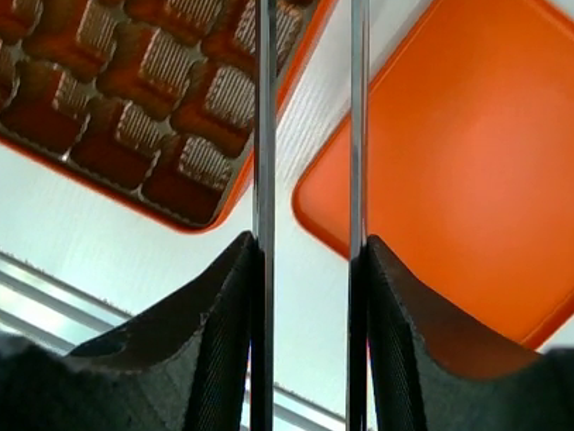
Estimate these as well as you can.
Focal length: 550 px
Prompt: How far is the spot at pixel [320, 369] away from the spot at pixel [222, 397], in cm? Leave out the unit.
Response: 31.3

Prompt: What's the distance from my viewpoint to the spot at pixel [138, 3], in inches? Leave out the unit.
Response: 12.0

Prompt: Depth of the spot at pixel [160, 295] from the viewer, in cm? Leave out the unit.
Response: 38.8

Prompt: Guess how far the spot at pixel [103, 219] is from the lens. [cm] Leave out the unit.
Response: 37.3

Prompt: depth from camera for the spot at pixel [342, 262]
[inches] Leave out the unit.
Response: 14.0

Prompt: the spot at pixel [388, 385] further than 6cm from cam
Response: yes

